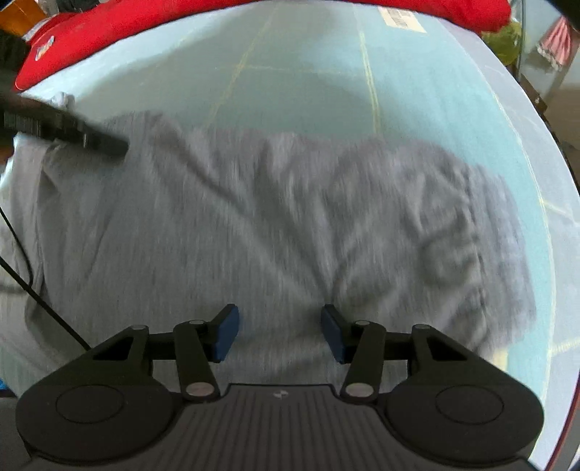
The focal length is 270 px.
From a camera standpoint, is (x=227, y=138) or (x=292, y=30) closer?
(x=227, y=138)

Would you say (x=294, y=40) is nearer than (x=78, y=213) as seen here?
No

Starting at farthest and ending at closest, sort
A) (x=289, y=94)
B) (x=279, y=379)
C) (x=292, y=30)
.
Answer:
(x=292, y=30) > (x=289, y=94) > (x=279, y=379)

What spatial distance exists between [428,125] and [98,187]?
30.7 centimetres

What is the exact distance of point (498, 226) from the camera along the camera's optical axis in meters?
0.158

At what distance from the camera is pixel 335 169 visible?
0.172m

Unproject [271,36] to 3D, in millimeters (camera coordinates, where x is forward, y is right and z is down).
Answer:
(296, -19, -304)

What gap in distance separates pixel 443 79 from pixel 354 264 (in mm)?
283

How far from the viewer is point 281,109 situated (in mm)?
223

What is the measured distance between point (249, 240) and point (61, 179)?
0.240 metres

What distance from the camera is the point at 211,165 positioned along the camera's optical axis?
0.601 ft

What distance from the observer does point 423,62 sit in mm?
256

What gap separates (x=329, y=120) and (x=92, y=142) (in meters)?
0.209

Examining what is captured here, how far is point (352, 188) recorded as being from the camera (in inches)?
6.44

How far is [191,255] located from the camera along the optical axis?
0.162 m

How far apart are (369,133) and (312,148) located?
0.193 ft

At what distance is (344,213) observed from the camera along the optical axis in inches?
6.19

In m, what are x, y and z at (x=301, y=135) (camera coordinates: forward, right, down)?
(0.203, 0.013, -0.092)

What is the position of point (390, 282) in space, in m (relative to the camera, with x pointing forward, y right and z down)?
(0.144, 0.060, 0.018)

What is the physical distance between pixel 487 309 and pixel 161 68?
0.461 meters

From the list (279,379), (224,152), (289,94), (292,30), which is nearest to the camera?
(279,379)

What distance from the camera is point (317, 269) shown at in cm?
14.9

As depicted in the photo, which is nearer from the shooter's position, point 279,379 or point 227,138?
point 279,379
